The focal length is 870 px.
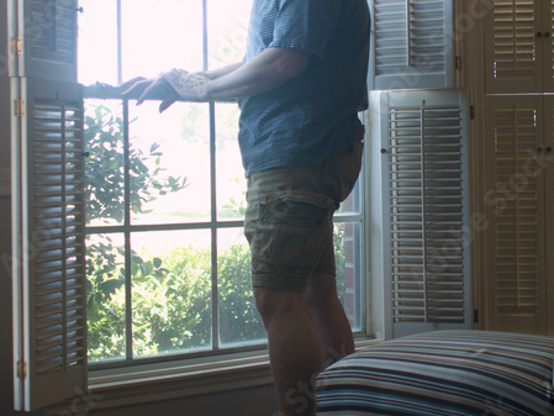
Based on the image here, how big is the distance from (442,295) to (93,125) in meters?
1.17

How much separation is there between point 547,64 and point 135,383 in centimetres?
158

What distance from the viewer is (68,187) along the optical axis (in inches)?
87.2

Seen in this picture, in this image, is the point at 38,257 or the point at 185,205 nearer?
the point at 38,257

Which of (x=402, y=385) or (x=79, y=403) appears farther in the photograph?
(x=79, y=403)

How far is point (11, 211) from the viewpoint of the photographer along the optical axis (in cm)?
216

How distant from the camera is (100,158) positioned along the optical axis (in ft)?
8.18

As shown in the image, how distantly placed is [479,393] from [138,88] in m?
1.33

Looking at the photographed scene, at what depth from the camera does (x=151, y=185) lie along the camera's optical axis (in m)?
2.57

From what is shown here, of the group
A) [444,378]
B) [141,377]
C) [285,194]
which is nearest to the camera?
[444,378]

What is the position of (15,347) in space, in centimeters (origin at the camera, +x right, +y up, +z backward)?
(-62, -33, -215)

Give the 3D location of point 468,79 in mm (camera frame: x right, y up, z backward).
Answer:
(595, 399, -2654)

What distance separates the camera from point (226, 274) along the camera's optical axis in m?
2.71

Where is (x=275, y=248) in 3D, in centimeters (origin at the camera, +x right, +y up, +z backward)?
(0, -10, -212)

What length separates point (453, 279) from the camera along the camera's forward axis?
269 centimetres

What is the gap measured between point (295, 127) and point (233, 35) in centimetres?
66

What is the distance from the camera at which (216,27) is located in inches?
105

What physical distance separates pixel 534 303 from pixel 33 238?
5.05 ft

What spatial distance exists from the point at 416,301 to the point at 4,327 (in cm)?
121

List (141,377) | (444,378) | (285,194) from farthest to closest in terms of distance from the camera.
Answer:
1. (141,377)
2. (285,194)
3. (444,378)

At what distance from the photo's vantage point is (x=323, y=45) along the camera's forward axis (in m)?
2.12

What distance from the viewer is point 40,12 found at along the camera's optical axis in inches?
83.1
